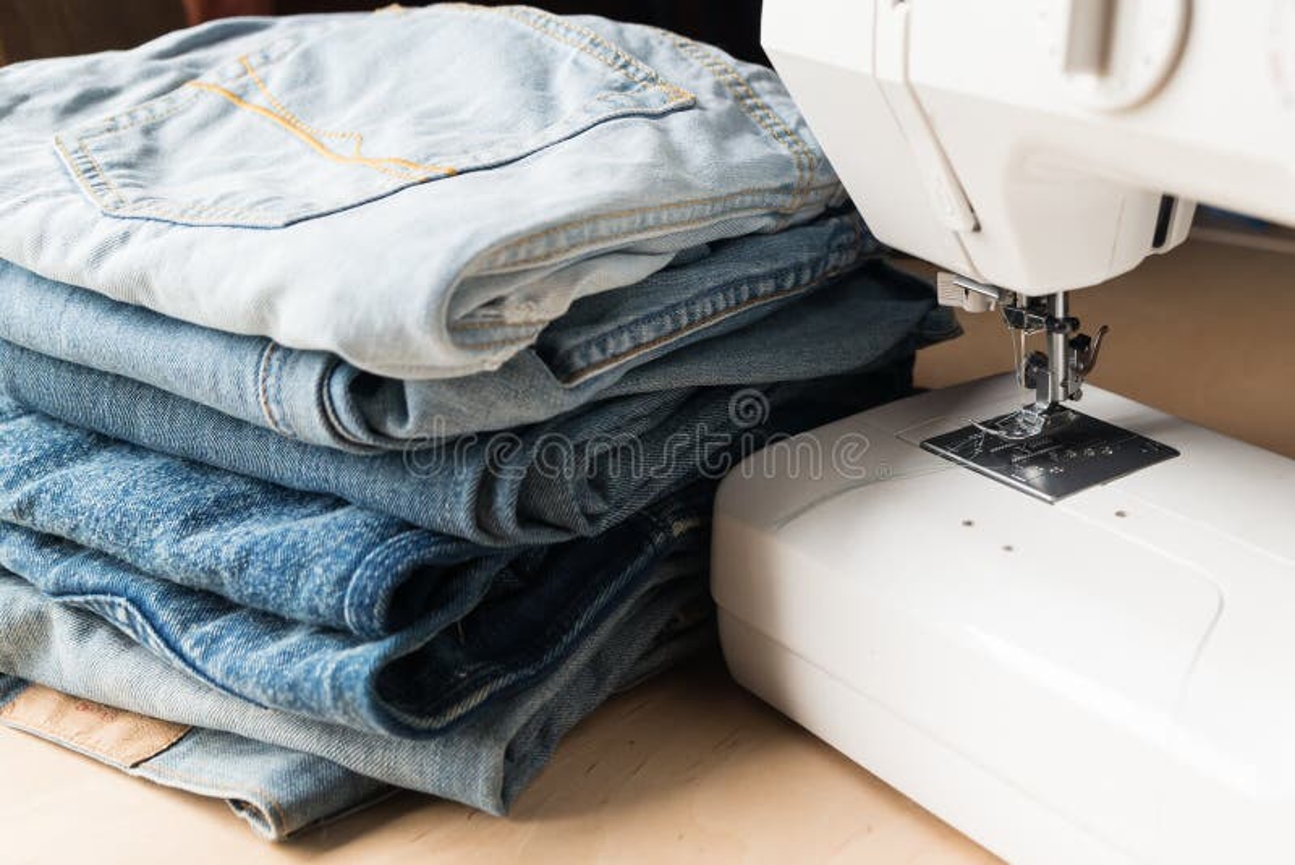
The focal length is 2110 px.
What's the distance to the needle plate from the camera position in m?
0.751

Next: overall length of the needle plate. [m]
0.090

